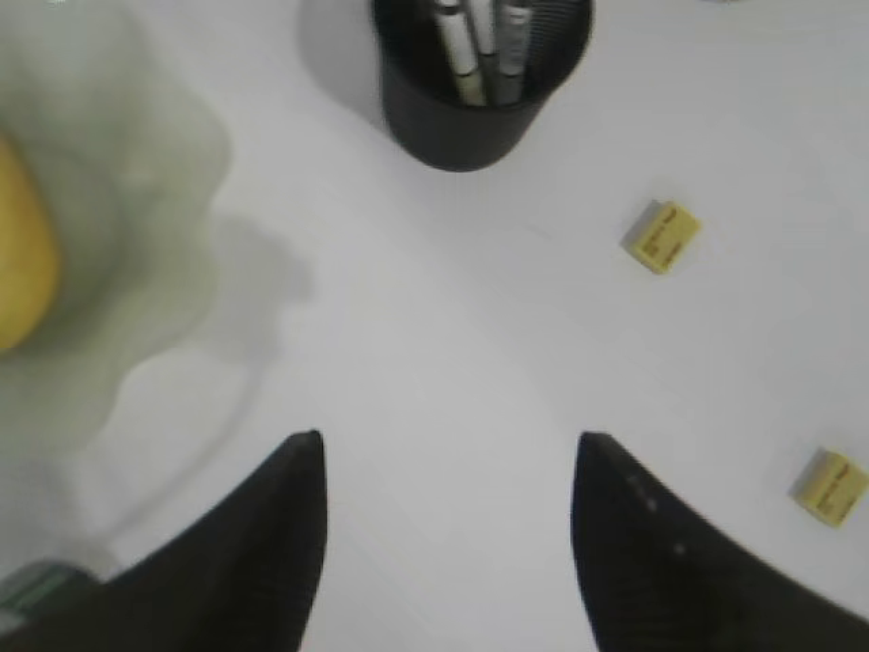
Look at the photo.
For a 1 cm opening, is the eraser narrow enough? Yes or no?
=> no
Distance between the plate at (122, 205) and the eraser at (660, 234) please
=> approx. 26.7 cm
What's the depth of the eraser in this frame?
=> approx. 33.9 cm
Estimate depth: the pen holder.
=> approx. 30.5 cm
